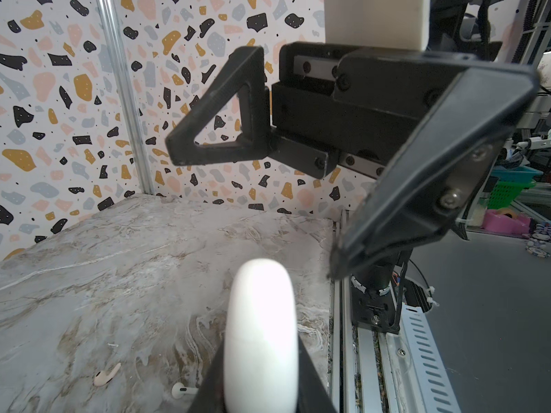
The camera is separated from the grey floor at [506, 322] by 40 centimeters.
The spot at pixel [328, 196] has a depth from the camera of 76 centimeters.
Along the camera's viewing axis, the spot at pixel [482, 275] is 51 centimeters out.
Measured from the camera, the spot at pixel [182, 182] sits behind the spot at pixel [0, 146] by 38 centimeters.
